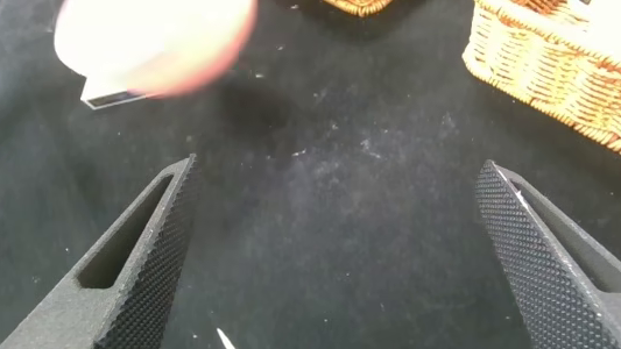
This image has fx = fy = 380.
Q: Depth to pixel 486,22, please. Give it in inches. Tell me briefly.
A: Pixel 486,22 appears at a camera distance of 10.3 in.
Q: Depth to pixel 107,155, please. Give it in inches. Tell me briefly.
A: Pixel 107,155 appears at a camera distance of 14.2 in.
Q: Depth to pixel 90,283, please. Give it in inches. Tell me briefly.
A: Pixel 90,283 appears at a camera distance of 3.3 in.
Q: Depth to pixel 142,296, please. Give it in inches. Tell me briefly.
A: Pixel 142,296 appears at a camera distance of 3.3 in.
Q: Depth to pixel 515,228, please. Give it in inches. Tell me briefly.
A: Pixel 515,228 appears at a camera distance of 3.8 in.
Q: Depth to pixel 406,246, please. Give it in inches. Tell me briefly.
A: Pixel 406,246 appears at a camera distance of 9.8 in.
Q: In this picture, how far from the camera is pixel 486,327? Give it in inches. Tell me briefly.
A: In camera coordinates, pixel 486,327 has a depth of 8.4 in.
